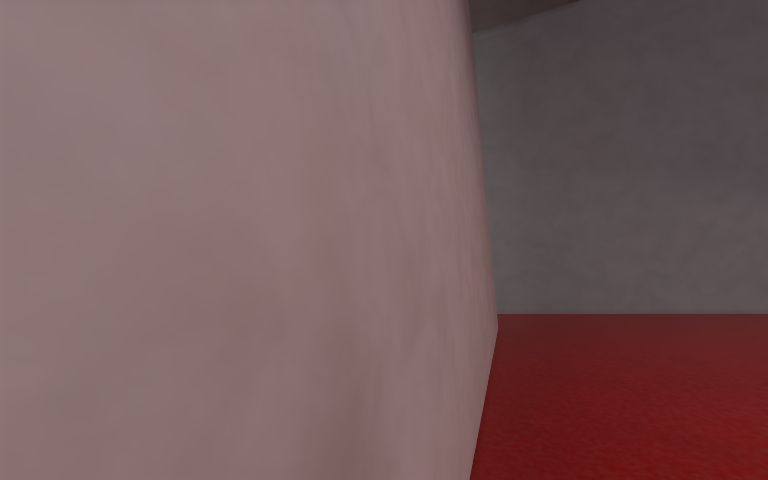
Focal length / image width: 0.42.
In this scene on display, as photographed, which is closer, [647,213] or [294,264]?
[294,264]

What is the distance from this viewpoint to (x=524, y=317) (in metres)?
5.546

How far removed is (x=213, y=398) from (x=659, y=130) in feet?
21.357

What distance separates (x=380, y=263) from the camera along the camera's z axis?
3.410ft

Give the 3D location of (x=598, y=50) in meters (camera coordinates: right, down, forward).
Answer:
(3.328, -2.940, 5.217)

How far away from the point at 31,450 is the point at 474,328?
2.768 m

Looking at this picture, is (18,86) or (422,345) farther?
(422,345)

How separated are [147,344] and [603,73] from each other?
663.1 cm

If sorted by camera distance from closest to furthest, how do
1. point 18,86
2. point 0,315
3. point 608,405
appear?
point 0,315, point 18,86, point 608,405

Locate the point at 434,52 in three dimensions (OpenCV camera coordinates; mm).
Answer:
(323, -1199, 2150)

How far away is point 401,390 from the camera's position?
111.7 centimetres

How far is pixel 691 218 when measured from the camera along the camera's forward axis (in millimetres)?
4882

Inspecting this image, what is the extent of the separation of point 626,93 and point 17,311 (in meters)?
6.665

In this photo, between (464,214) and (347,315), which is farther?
(464,214)

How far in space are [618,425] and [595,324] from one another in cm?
273.1

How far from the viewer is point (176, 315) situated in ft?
1.373

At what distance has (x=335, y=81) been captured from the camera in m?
0.862

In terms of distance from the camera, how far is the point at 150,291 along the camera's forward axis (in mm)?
392

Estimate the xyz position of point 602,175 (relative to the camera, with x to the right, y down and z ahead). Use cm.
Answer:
(342.1, -101.0, 526.6)

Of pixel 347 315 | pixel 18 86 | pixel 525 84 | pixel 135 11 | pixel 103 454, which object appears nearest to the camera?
pixel 18 86

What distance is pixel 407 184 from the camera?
4.496ft

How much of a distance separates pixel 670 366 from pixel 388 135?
12.715ft

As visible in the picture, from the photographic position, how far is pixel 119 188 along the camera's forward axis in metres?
0.370
